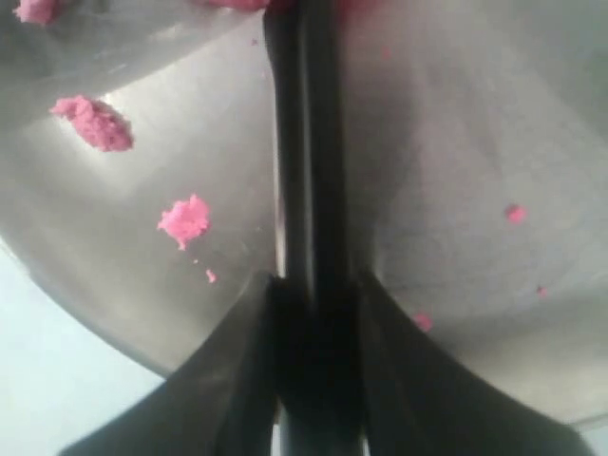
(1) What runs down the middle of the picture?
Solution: It's a long, glossy black handle or rod.
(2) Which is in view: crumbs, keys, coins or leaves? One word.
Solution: Crumbs
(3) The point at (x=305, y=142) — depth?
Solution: 11.4 cm
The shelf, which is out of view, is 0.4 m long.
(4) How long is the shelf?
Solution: 0.4 m
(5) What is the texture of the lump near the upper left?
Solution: Rough and crumbly
